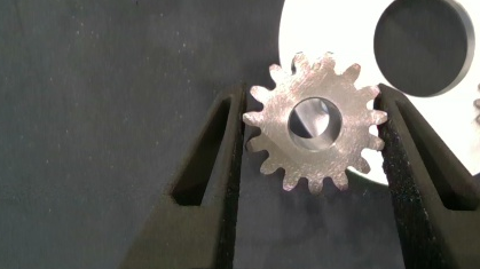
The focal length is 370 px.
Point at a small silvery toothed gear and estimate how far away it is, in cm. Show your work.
Location: (317, 136)
Opposite edges: (305, 55), (324, 178)
Size in the image = sqrt((324 - 305)^2 + (178 - 55)^2) = 124 px
Physical size ≈ 3.6 cm
Depth = focal length * physical size / size in the image = 370 * 3.6 / 124 = 10.7 cm
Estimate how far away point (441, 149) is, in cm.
9.3
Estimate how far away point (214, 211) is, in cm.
7.4
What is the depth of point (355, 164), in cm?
10.8
